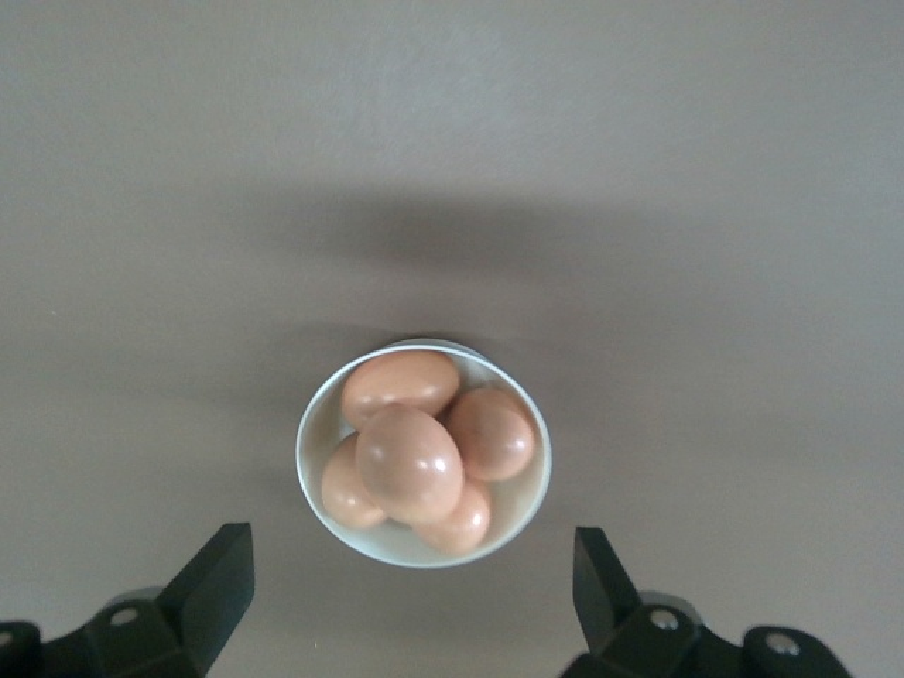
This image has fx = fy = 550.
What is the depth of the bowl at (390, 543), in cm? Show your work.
Actual size ≈ 12.1 cm
Edge pixels: (297, 453), (550, 453)
Size in pixels = 550 - 297 = 253 px
Distance from the camera = focal length × actual size / size in pixels = 550 × 12.1 / 253 = 26.3 cm
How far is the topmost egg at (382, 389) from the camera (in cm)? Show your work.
Actual size ≈ 5.5 cm
Edge pixels: (342, 397), (457, 375)
Size in pixels = √((457 - 342)² + (397 - 375)²) = 117 px
Distance from the camera = focal length × actual size / size in pixels = 550 × 5.5 / 117 = 25.9 cm
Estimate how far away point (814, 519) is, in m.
0.320
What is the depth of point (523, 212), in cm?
26.5
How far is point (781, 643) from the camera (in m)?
0.095
